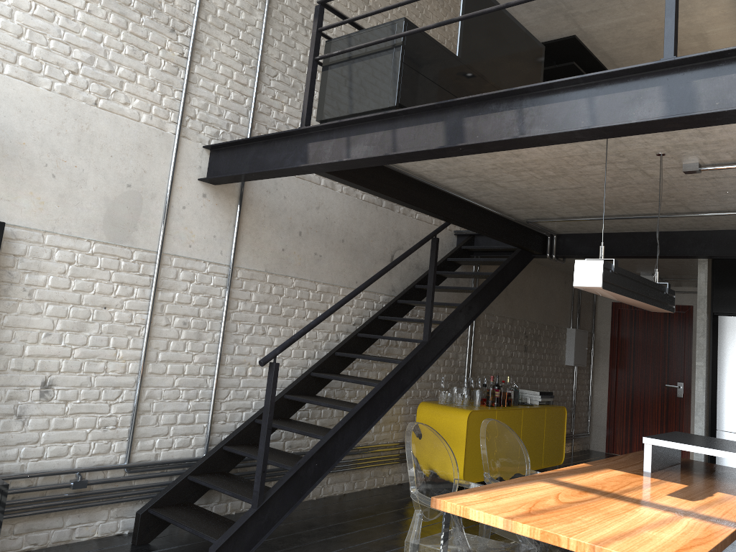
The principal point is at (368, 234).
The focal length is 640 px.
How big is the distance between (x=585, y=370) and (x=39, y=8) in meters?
8.43

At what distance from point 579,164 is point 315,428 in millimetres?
2389

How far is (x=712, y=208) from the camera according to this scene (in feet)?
14.8

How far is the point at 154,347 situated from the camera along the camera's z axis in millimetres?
4053

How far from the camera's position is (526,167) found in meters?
4.00

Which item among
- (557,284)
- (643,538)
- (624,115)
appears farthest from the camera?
(557,284)

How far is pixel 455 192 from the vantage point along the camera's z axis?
4769 millimetres

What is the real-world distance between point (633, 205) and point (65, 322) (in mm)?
3900

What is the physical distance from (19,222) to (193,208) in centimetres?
111

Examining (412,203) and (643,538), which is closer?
(643,538)

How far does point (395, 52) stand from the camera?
11.4 feet

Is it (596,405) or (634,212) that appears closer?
(634,212)

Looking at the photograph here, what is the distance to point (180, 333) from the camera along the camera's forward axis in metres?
4.20

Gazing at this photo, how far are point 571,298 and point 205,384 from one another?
20.4 feet

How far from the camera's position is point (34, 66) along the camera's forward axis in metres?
3.52

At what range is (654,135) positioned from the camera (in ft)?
10.5

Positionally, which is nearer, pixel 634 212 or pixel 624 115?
pixel 624 115

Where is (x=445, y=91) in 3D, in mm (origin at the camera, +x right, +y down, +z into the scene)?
(464, -851, 3786)

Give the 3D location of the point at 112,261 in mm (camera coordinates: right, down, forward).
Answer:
(-1544, 161, 3843)

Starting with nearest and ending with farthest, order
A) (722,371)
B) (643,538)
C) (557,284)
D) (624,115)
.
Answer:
(643,538) → (624,115) → (722,371) → (557,284)

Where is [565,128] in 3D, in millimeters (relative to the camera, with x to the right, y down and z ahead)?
(845, -456, 2725)

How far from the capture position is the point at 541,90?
111 inches

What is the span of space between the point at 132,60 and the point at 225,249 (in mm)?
1377
